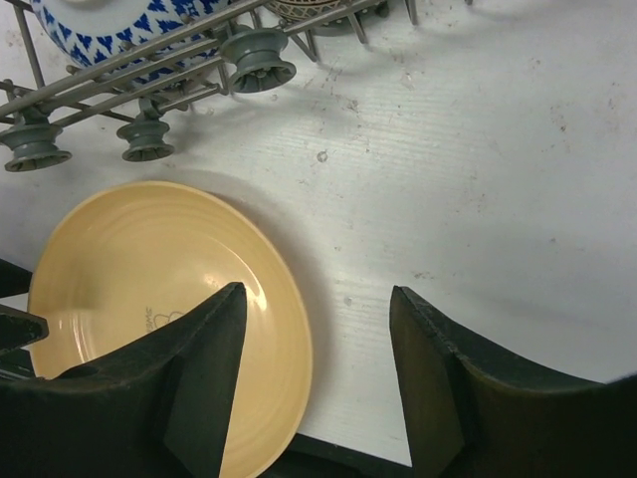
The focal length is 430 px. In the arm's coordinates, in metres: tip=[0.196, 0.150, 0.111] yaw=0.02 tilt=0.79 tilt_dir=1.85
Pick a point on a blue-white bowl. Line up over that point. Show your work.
Blue-white bowl: at (90, 25)
Spot straight below the gripper: (367, 249)
Offset right in the picture: about -0.136 m
Offset up in the picture: about 0.120 m
Picture right, in the arm's axes = (cos(yaw), sin(yaw)) = (cos(0.02), sin(0.02)) = (1.000, 0.020)
Picture up, in the arm's axes = (-sin(yaw), cos(yaw)) = (-0.020, 1.000)
Move = offset right * picture right + offset up * picture up = -0.136 * (1.000, 0.020) + 0.120 * (-0.020, 1.000) = (-0.138, 0.117) m
Target = tip + move = (0.196, 0.150) + (-0.138, 0.117) = (0.058, 0.267) m
Length of the move = sqrt((-0.138)^2 + 0.117^2) = 0.181 m
Already lined up (within 0.02 m)? 0.181 >= 0.02, so no
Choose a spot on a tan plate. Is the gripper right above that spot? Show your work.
Tan plate: at (153, 243)
Spot straight below the gripper: (367, 249)
Offset right in the picture: about -0.141 m
Offset up in the picture: about 0.000 m
Picture right, in the arm's axes = (cos(yaw), sin(yaw)) = (cos(0.02), sin(0.02)) = (1.000, 0.020)
Picture up, in the arm's axes = (-sin(yaw), cos(yaw)) = (-0.020, 1.000)
Move = offset right * picture right + offset up * picture up = -0.141 * (1.000, 0.020) + 0.000 * (-0.020, 1.000) = (-0.141, -0.003) m
Target = tip + move = (0.196, 0.150) + (-0.141, -0.003) = (0.055, 0.147) m
Length of the move = sqrt((-0.141)^2 + (-0.003)^2) = 0.141 m
Lined up (within 0.02 m)? 0.141 >= 0.02, so no
